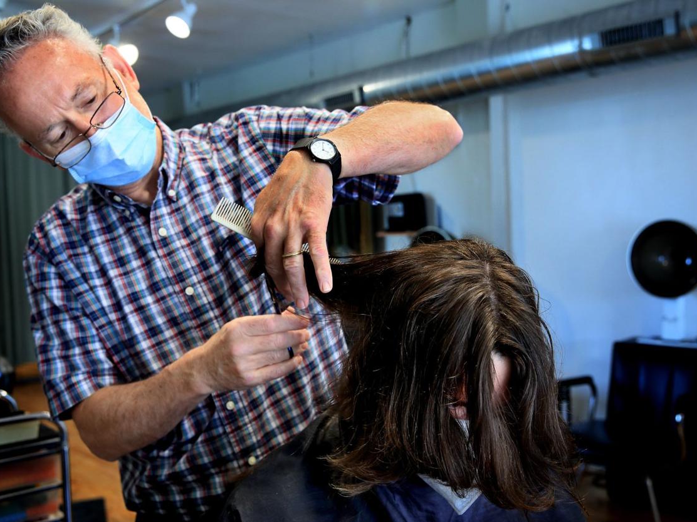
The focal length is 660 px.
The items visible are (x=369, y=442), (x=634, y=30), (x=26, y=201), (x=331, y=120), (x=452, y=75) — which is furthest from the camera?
(x=26, y=201)

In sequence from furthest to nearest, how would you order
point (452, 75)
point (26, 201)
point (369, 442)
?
point (26, 201)
point (452, 75)
point (369, 442)

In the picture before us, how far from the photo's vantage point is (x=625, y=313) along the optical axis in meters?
4.06

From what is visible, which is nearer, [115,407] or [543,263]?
[115,407]

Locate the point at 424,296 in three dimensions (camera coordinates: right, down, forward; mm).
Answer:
(108, 52, 952)

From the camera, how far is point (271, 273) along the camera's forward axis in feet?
3.29

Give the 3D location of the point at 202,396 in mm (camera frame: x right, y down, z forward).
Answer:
(-241, 223, 1091)

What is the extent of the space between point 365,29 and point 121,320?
4879mm

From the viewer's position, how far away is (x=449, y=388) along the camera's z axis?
96cm

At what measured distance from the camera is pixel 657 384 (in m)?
3.49

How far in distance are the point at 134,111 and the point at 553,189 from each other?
12.0 feet

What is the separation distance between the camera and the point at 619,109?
4.02m

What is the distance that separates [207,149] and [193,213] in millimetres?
154

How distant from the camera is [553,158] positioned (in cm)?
442

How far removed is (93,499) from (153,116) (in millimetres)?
3171

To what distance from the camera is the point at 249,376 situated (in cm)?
103

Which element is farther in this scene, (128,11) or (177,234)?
(128,11)

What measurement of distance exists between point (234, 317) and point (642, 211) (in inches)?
133

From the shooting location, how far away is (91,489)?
4039 millimetres

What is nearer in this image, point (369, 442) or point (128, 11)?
point (369, 442)

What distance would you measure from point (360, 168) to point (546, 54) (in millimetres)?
3077

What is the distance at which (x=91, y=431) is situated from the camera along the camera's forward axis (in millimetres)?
1237

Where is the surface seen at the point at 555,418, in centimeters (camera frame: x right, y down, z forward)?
(32, 24, 101)
